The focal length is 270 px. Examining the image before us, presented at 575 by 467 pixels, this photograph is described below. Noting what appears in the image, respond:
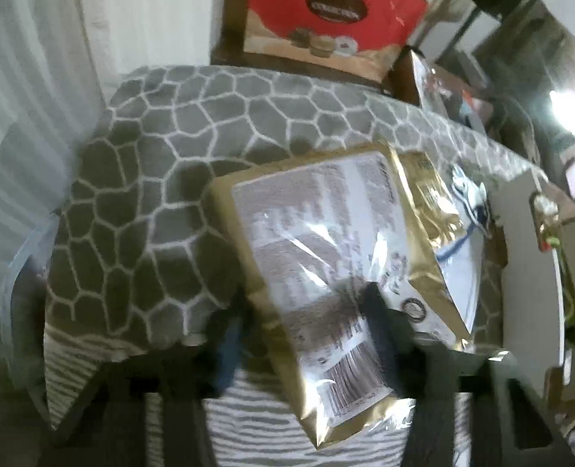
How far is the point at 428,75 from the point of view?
528 mm

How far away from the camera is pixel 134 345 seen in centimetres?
12.5

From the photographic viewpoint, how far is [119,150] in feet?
0.528

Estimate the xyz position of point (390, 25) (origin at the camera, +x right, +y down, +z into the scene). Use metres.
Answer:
(0.192, -0.406, 0.372)

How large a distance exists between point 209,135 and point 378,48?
475mm

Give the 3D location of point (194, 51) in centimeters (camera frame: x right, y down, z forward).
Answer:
(-15.4, -28.5, 33.1)

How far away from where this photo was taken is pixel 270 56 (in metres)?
0.477

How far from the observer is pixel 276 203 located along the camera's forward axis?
4.28 inches

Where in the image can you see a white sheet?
(465, 262)

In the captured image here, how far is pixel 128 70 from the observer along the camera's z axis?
0.201 metres

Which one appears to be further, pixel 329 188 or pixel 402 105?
pixel 402 105

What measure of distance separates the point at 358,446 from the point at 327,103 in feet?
0.852

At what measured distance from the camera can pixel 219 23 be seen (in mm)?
445

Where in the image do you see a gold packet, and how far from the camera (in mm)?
(323,280), 107 mm

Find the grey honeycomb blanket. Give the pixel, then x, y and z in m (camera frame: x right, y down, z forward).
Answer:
[154,211], at (-0.084, -0.013, 0.153)

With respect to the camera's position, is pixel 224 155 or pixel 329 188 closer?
pixel 329 188

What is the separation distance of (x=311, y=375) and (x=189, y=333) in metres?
0.073

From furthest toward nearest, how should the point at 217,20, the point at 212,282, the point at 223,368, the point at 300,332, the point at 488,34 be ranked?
the point at 488,34
the point at 217,20
the point at 212,282
the point at 300,332
the point at 223,368

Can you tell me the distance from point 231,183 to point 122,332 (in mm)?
109

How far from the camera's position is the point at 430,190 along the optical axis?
165 millimetres
